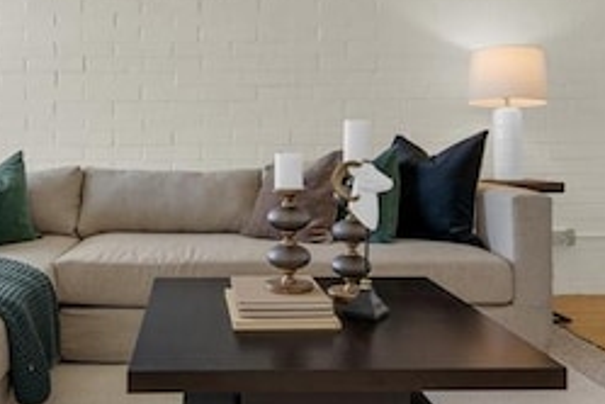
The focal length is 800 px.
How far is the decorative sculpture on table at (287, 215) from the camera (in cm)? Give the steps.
Endpoints: (283, 153), (291, 294)
Physical size ≈ 38.1 cm
Apparent size = √((291 - 283)² + (294 - 153)²) = 141 px
Distance from the camera = focal length · physical size / apparent size = 800 · 38.1 / 141 = 216.2 cm
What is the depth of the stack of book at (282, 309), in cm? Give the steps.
Endpoints: (226, 304), (333, 304)
Physical size ≈ 27.4 cm
Apparent size = 333 - 226 = 107 px
Distance from the camera = focal length · physical size / apparent size = 800 · 27.4 / 107 = 204.9 cm
